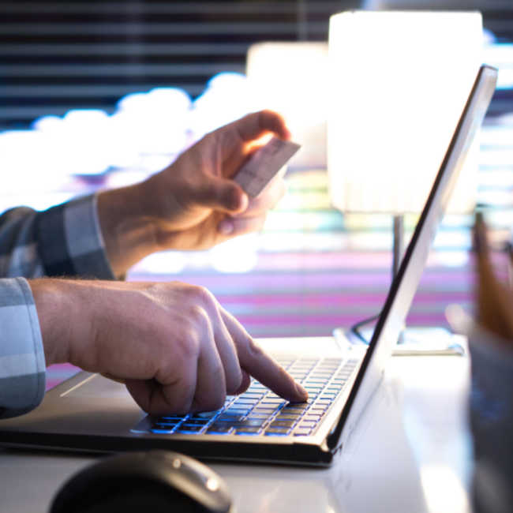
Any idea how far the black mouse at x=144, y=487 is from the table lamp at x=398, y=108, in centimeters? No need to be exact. 66
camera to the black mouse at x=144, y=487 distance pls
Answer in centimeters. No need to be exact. 63
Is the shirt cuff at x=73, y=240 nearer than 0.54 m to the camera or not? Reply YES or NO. NO.
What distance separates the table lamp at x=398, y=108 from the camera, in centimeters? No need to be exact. 118
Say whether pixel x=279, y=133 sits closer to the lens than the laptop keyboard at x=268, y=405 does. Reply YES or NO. NO.
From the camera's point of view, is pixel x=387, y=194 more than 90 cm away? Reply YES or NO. YES.
